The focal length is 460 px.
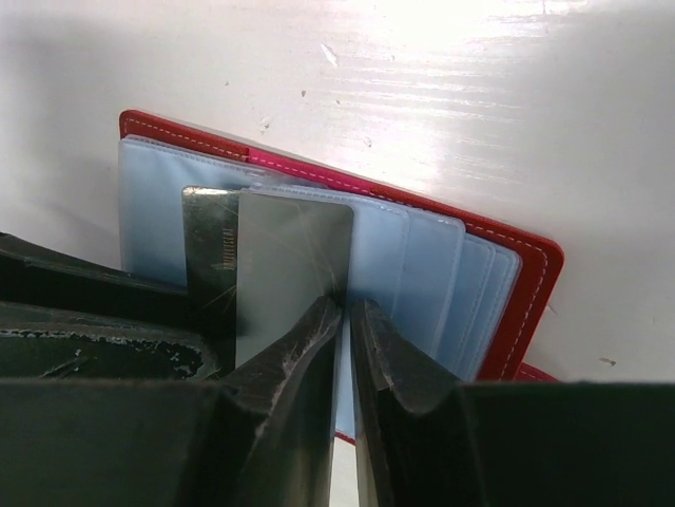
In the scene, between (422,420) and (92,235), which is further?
(92,235)

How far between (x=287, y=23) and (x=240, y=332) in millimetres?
107

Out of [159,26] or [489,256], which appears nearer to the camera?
[489,256]

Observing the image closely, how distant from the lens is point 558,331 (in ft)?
0.433

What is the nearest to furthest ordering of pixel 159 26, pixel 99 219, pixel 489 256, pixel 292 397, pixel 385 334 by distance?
pixel 292 397, pixel 385 334, pixel 489 256, pixel 159 26, pixel 99 219

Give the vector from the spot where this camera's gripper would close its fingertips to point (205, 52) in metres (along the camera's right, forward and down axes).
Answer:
(-0.046, 0.000, -0.083)

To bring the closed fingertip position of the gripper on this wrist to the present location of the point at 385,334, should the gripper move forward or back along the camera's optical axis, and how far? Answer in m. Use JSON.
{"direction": "back", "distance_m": 0.044}

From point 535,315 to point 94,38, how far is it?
0.180 metres

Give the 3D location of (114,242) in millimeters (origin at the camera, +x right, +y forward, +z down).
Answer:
(-99, 205, -5)

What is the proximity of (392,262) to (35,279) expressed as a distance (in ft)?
0.396

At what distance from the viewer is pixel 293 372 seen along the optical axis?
83 millimetres

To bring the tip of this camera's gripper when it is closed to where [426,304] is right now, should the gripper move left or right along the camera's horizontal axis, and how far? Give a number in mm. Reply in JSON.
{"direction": "right", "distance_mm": 25}

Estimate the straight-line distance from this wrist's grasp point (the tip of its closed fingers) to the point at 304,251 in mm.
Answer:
23

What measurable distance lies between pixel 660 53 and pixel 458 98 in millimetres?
46

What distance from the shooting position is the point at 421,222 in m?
0.133

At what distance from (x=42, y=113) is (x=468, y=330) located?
0.632 feet

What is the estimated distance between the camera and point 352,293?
0.151 meters

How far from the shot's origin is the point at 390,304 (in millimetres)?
146

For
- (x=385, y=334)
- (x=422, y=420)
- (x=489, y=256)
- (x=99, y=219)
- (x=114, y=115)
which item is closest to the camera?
(x=422, y=420)

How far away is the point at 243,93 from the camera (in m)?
0.149

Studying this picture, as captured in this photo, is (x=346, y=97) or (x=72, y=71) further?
(x=72, y=71)

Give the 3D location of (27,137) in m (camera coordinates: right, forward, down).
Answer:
(-0.137, 0.204, -0.051)

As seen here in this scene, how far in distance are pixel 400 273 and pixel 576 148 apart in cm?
6.0

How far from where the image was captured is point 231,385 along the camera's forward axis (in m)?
0.077

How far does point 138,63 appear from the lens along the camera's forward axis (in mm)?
163

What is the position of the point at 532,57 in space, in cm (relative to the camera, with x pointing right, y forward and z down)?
(4.8, 11.0, -4.8)

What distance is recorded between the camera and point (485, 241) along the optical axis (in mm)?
130
